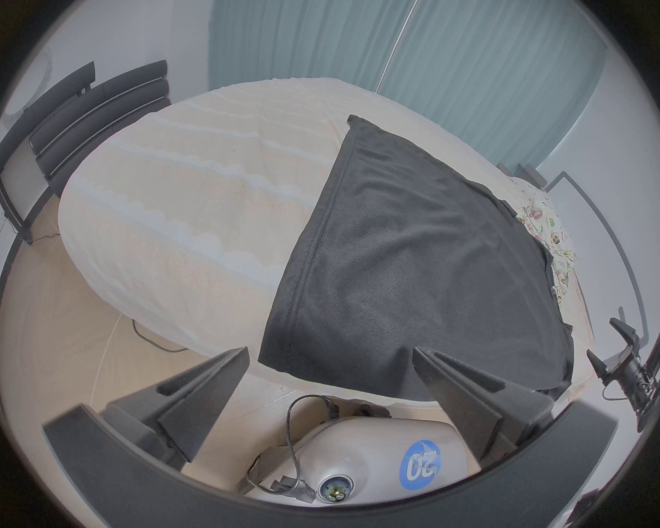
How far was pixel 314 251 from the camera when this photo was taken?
0.120 m

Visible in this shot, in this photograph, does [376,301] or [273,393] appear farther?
[273,393]

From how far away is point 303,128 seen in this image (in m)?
0.231

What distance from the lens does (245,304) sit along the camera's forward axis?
101 mm

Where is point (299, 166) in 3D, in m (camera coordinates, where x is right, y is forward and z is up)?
(-0.032, 0.173, 0.103)

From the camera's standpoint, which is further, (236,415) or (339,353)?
(236,415)

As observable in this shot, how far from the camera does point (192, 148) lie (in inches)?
5.86

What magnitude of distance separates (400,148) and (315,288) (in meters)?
0.300

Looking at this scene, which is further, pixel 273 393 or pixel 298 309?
pixel 273 393

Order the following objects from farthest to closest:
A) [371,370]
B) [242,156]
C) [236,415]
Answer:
1. [236,415]
2. [242,156]
3. [371,370]

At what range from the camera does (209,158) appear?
5.73 inches

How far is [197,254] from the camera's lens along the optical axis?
102 mm

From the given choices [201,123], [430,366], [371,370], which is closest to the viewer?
[430,366]

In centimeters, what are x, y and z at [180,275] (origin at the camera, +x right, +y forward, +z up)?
(-9.8, 9.6, -0.7)

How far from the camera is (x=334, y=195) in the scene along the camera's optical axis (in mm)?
155

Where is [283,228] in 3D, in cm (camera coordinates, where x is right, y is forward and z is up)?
(-3.4, 12.8, 2.6)

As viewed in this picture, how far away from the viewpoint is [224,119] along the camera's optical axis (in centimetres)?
20.0

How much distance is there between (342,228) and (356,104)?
0.562 m

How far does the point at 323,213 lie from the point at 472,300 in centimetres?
15.6

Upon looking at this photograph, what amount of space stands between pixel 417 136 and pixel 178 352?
0.907 m

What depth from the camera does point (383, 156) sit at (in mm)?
227

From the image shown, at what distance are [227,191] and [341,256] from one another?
0.108m

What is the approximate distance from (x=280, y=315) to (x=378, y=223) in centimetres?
10.7
